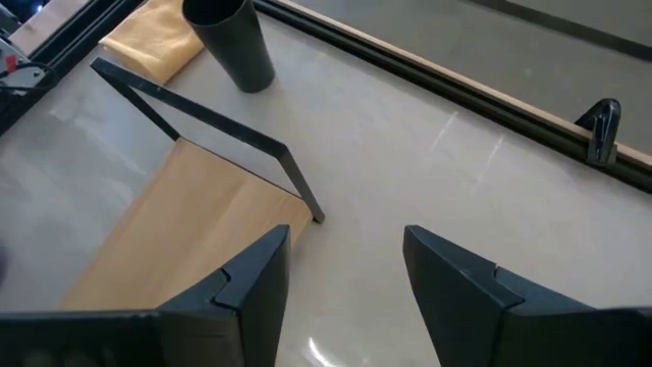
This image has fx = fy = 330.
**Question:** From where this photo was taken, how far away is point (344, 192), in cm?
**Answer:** 39.5cm

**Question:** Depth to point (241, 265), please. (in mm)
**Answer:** 74mm

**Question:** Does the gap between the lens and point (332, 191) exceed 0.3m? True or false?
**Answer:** true

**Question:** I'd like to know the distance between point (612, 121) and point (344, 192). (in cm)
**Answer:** 28.8cm

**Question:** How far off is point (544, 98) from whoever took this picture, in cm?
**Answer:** 137.3cm

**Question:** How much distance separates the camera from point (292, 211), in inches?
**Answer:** 13.3in

